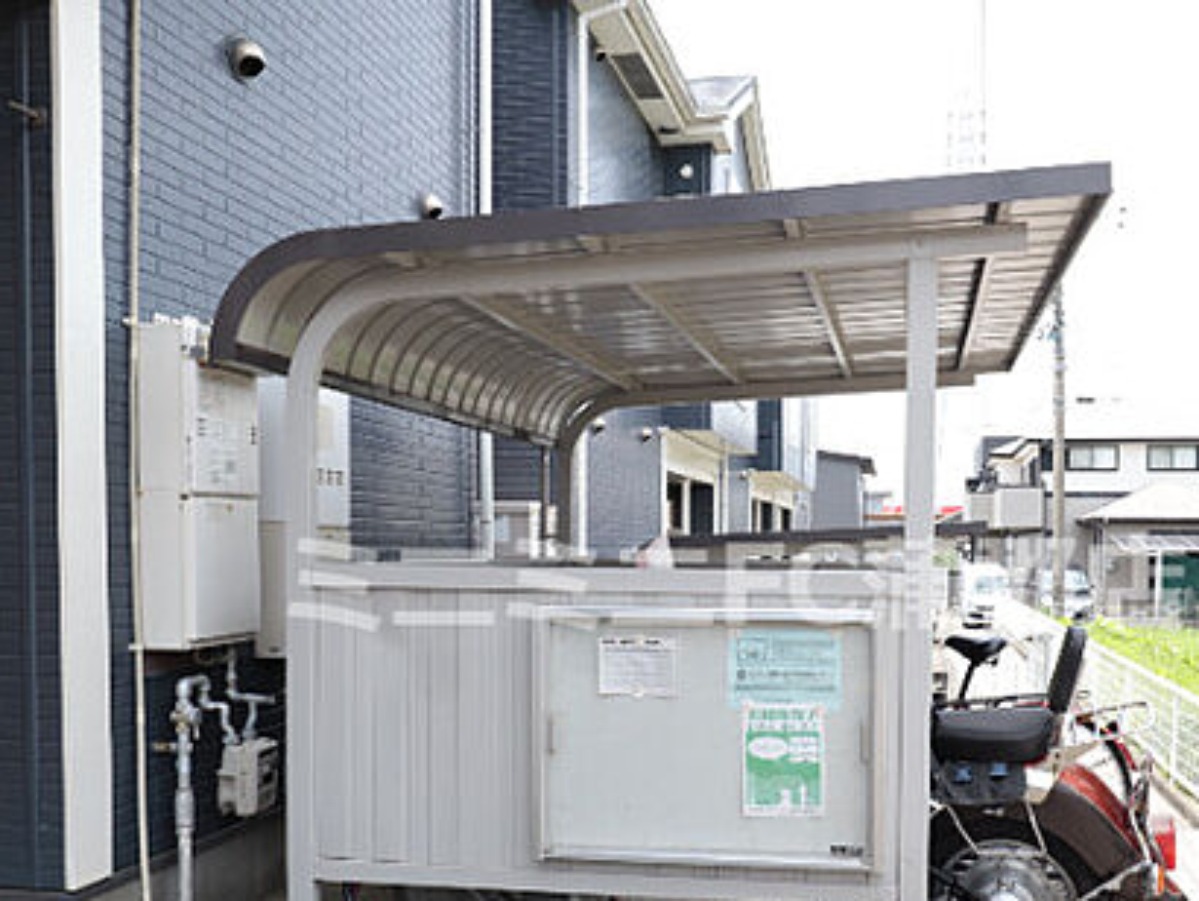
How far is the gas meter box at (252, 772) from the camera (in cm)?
460.9
